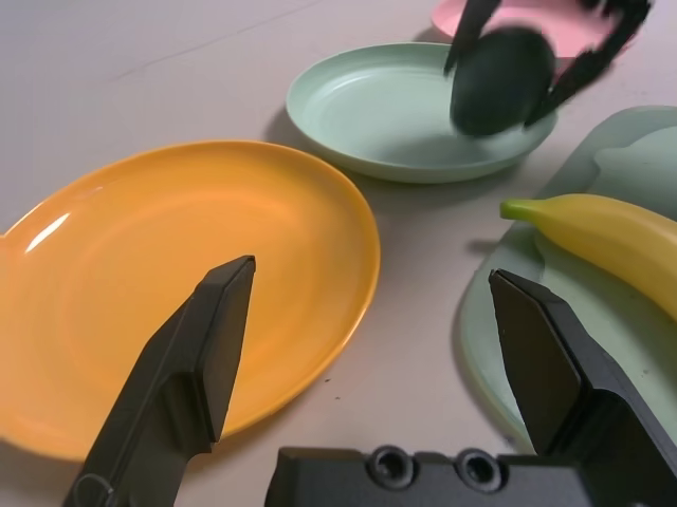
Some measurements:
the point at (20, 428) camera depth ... 165 millimetres
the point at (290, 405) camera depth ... 187 millimetres
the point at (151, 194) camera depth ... 273 millimetres
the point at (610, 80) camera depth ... 372 millimetres
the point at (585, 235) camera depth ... 212 millimetres
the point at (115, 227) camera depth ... 256 millimetres
